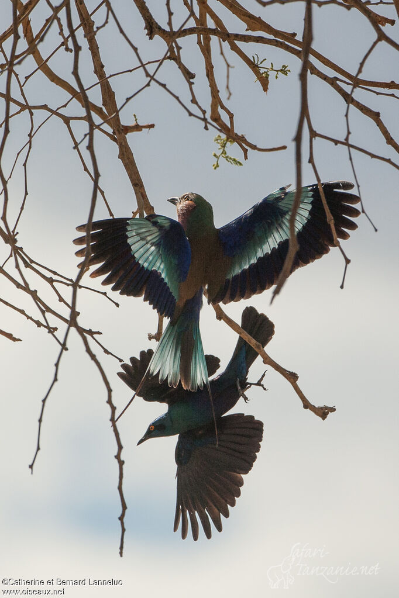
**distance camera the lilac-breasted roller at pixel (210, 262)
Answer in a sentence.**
That's 1.57 metres.

